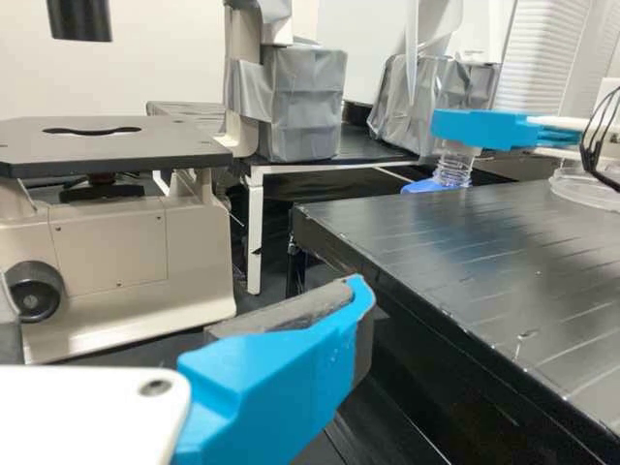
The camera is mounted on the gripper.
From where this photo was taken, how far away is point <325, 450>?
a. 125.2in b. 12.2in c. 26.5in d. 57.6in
b
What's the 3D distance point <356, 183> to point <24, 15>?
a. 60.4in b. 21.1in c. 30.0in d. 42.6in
c
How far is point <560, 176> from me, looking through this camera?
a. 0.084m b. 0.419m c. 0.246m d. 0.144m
b
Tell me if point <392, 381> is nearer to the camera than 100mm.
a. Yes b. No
b
